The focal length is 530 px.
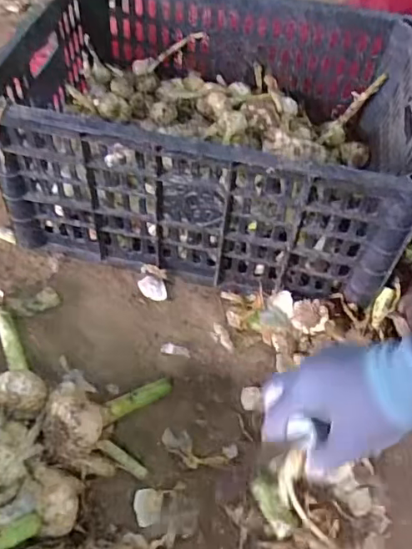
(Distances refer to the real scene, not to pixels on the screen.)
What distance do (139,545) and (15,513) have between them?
11.1 cm

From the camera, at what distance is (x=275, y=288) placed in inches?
24.62

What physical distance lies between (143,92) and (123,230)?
216mm

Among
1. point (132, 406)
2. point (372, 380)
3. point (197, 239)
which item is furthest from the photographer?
point (197, 239)

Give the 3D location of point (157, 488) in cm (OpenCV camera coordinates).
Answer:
(-4.5, 19.6, 50.9)

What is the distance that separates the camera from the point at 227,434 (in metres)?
0.539

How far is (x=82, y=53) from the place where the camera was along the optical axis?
0.676 meters

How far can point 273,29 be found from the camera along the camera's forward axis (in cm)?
65.0

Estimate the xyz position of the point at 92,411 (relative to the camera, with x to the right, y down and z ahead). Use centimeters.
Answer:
(-10.0, 12.0, 48.1)

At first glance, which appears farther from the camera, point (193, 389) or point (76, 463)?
point (193, 389)

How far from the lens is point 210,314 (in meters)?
0.623

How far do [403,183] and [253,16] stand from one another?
332mm

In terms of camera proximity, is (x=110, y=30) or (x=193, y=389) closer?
(x=193, y=389)

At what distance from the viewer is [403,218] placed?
48.3cm

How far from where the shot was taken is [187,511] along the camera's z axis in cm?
49.9

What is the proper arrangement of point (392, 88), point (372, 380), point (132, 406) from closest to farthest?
point (372, 380) < point (132, 406) < point (392, 88)

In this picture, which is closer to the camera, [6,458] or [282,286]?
[6,458]

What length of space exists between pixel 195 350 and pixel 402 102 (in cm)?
37.2

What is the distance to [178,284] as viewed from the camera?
0.642 metres

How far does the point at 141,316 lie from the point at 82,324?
0.220ft

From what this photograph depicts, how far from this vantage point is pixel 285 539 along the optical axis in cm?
47.5

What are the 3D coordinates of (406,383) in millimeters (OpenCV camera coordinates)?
(137, 73, 366)

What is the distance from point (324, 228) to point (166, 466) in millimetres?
276
